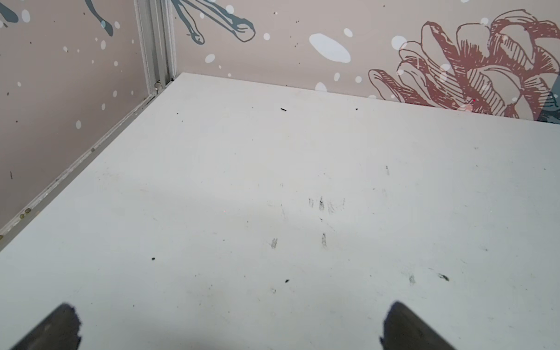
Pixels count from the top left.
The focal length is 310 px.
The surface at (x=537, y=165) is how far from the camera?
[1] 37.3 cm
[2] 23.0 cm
[1] 37.3 cm
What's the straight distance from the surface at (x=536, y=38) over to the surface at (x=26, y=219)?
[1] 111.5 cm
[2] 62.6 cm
[2] 62.6 cm
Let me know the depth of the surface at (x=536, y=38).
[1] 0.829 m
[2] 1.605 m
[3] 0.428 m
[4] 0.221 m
[3] 0.428 m
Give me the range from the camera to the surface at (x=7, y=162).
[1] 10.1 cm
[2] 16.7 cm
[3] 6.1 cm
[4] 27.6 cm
[4] 27.6 cm
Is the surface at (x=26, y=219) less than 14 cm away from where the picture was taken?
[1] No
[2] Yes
[1] No
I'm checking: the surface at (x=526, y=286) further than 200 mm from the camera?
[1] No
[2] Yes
[2] Yes
